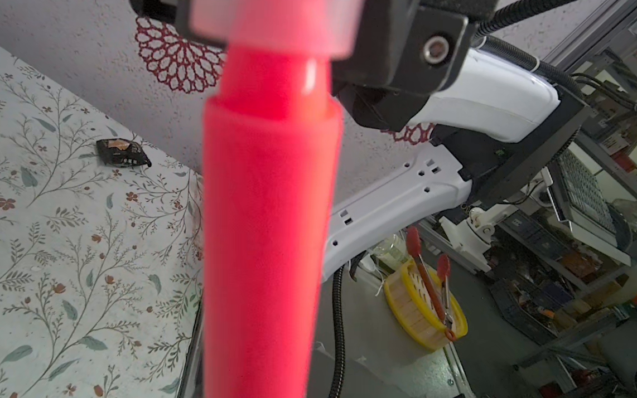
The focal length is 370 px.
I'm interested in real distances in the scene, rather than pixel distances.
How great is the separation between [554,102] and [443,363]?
600 mm

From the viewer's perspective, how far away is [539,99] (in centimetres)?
35.8

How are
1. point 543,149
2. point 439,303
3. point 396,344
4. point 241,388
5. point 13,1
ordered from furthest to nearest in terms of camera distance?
point 439,303
point 396,344
point 13,1
point 543,149
point 241,388

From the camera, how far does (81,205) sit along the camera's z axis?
1.450 feet

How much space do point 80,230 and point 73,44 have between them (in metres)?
0.351

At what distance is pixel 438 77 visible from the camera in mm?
109

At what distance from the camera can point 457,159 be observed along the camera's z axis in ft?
1.404

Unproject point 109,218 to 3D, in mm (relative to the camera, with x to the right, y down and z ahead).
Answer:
(-281, 25, 460)

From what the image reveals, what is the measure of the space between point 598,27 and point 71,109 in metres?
0.773

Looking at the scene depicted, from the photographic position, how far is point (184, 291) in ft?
1.554

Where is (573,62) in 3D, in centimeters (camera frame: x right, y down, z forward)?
(35.3, -18.4, 60.6)

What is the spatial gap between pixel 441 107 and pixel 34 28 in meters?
0.657

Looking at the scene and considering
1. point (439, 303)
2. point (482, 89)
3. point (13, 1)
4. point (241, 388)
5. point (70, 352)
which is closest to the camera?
point (241, 388)

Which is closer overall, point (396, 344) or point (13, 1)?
point (13, 1)

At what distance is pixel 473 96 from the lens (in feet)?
1.018

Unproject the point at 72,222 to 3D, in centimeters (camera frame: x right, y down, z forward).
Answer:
(-30.5, 2.8, 41.7)

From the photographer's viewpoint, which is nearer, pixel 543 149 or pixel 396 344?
pixel 543 149

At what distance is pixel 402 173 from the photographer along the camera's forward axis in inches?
16.97

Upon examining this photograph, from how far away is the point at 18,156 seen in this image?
41.9 cm

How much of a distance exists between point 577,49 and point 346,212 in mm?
429

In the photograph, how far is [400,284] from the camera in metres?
0.814

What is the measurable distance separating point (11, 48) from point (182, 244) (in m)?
0.459

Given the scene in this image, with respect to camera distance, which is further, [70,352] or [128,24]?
[128,24]
